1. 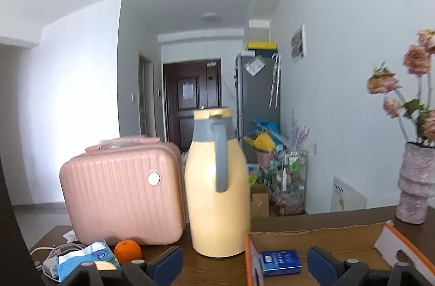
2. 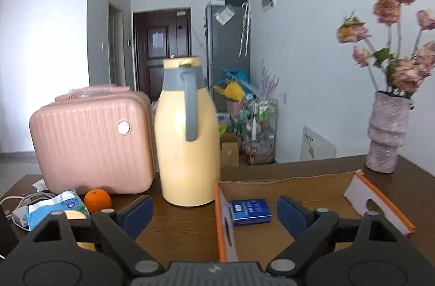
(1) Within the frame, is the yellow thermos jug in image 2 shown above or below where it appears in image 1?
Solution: Above.
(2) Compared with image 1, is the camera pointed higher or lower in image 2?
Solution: Lower.
